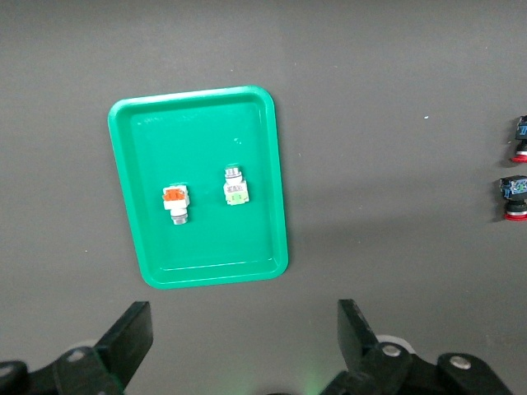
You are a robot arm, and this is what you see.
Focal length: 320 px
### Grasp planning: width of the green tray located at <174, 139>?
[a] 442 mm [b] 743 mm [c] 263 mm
c

